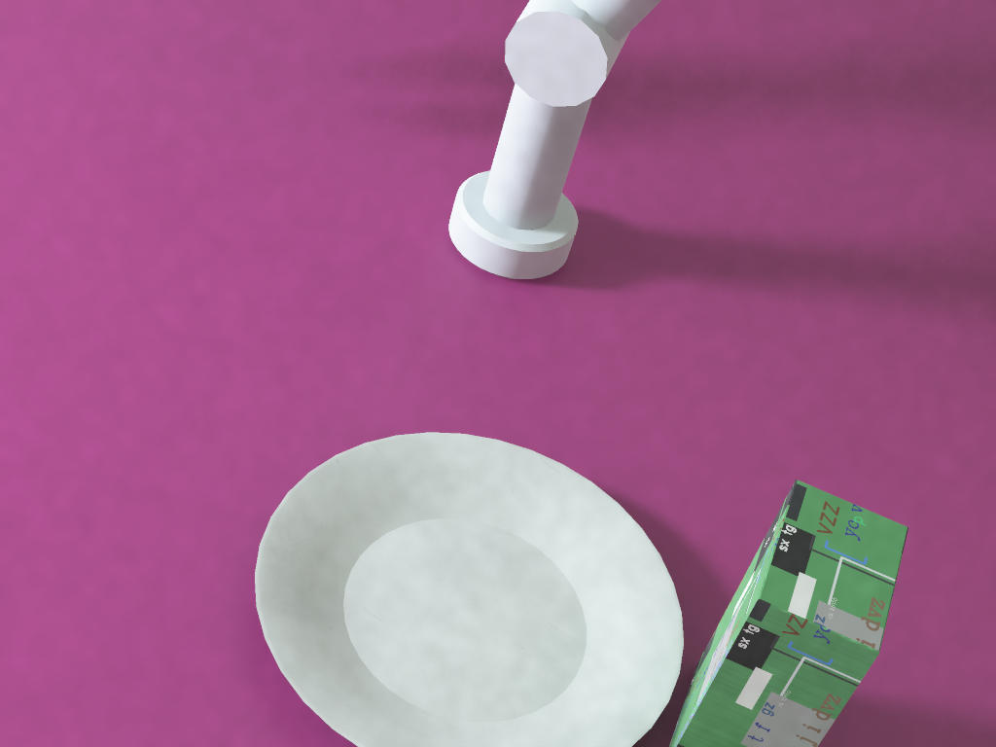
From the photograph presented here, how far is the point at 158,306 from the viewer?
3.638 feet

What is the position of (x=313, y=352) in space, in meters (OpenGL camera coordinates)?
(-0.126, 0.014, -1.112)

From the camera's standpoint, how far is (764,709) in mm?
857

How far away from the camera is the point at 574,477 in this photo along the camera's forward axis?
1.051 metres

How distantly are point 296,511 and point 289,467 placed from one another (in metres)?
0.058

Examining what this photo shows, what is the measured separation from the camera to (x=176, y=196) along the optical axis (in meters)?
1.193

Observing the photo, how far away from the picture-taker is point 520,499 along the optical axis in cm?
104.4

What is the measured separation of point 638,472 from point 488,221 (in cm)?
22.8

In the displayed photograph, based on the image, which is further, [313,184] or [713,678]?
[313,184]

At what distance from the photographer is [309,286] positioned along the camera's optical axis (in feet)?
3.798

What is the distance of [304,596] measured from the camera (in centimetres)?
95.1

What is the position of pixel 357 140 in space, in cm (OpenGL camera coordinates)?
(-11.2, 18.5, -129.0)

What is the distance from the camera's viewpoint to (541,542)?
3.380 feet

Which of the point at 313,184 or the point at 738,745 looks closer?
the point at 738,745

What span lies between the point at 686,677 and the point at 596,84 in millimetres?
394

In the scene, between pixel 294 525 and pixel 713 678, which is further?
pixel 294 525

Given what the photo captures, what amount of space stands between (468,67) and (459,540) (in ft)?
1.733
